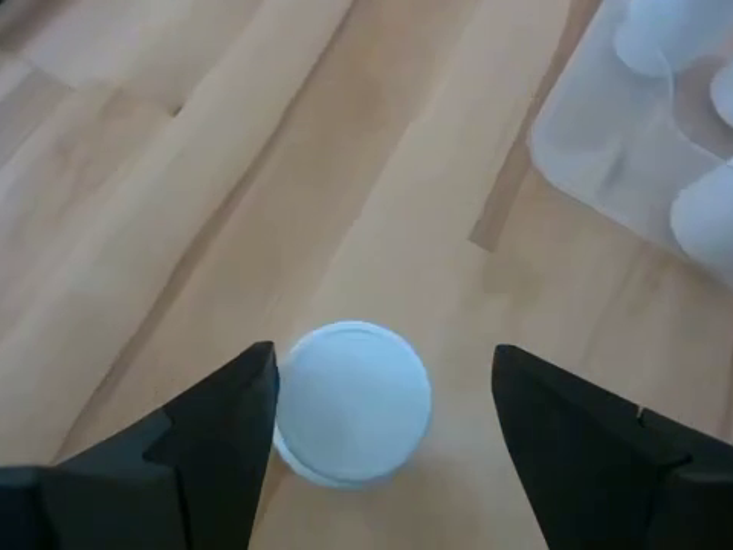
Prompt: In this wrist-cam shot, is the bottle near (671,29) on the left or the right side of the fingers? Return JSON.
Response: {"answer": "right"}

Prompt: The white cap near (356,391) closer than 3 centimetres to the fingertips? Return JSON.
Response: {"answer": true}

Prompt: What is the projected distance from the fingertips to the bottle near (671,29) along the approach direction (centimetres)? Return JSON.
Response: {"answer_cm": 14.3}

